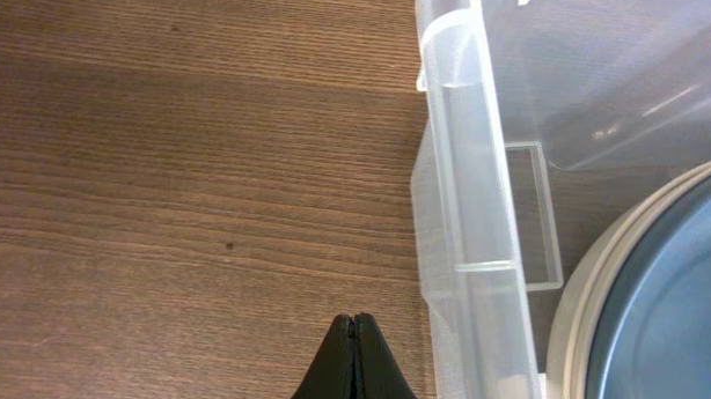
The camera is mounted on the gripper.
Q1. At what distance from the camera does the point at (249, 44) appear? Measure in meters. A rough figure will do.
A1. 0.22 meters

Q2. i need the depth for the point at (636, 145)
Measure in meters. A rough figure will do.
A2. 0.20 meters

Q3. the depth at the point at (344, 187)? Measure in meters. A rough figure will do.
A3. 0.20 meters

Q4. Say the depth of the point at (344, 214). Measure in meters. A rough figure will do.
A4. 0.20 meters

Q5. What distance is the point at (83, 364) from the camera at? Measure in meters. A rough figure will do.
A5. 0.19 meters

Q6. So how far is the point at (83, 364) from the point at (234, 220)? Measure in meters. A rough figure will do.
A6. 0.10 meters

